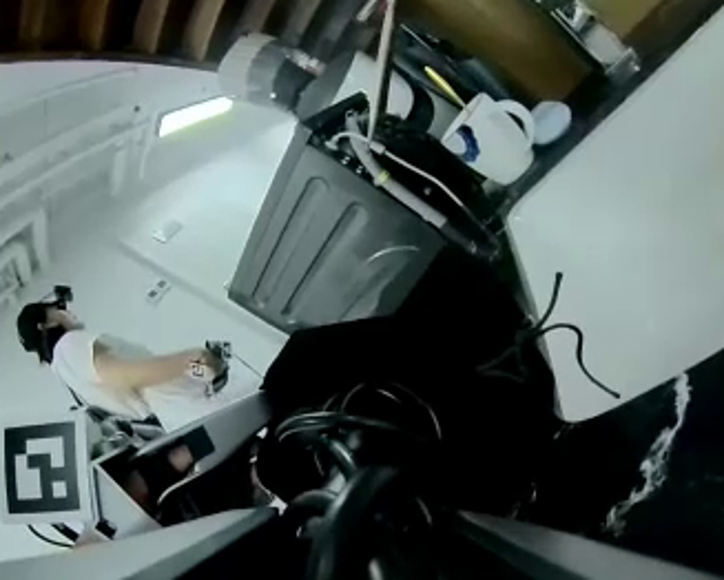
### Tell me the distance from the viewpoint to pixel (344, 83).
1299 mm

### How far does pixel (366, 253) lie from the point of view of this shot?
738 mm

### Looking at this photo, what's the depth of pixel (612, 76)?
304 mm

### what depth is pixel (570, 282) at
227 mm

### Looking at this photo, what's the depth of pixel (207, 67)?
1673 mm

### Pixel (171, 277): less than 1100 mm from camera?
No

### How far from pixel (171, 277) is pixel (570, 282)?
2597 mm

